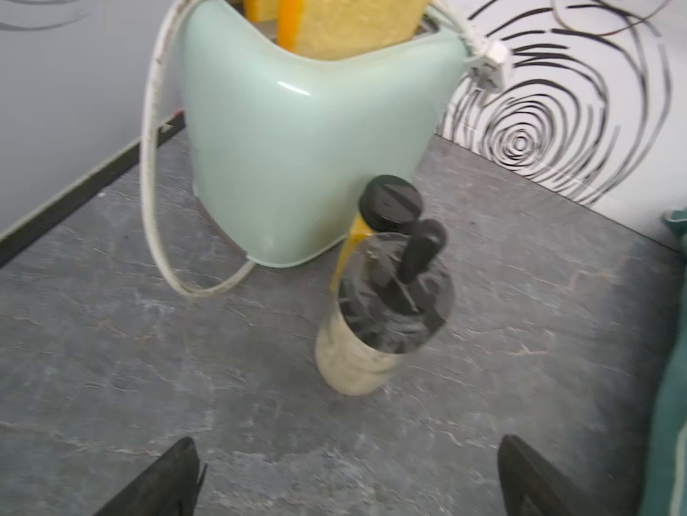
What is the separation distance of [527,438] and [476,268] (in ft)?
0.520

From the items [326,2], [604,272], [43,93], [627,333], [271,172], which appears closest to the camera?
[326,2]

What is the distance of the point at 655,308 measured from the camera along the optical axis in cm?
38.2

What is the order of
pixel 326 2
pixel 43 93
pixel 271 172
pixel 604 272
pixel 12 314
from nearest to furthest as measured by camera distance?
pixel 326 2 < pixel 271 172 < pixel 12 314 < pixel 43 93 < pixel 604 272

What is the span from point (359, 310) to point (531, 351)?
231mm

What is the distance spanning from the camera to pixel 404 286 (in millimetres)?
167

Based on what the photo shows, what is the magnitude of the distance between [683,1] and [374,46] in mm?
365

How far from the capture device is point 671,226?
1.449 feet

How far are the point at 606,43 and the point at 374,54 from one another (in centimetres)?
35.1

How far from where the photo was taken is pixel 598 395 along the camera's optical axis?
0.980 ft

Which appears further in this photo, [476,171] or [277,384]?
[476,171]

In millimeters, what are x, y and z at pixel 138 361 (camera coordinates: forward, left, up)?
(226, 144, -68)

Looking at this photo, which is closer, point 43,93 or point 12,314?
point 12,314

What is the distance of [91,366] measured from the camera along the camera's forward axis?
0.717 feet

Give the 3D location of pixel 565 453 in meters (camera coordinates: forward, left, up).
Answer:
(0.260, -0.183, -0.151)

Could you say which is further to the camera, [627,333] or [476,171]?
[476,171]

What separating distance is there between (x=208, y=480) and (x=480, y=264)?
31.0 centimetres

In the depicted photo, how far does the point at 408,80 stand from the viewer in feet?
0.656

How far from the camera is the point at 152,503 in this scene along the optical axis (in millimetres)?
72

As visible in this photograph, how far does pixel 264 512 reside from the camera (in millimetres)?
197

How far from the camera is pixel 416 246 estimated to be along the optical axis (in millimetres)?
150

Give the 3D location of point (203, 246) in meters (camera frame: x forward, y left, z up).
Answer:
(0.281, 0.122, 0.010)

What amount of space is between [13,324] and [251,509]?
7.82 inches
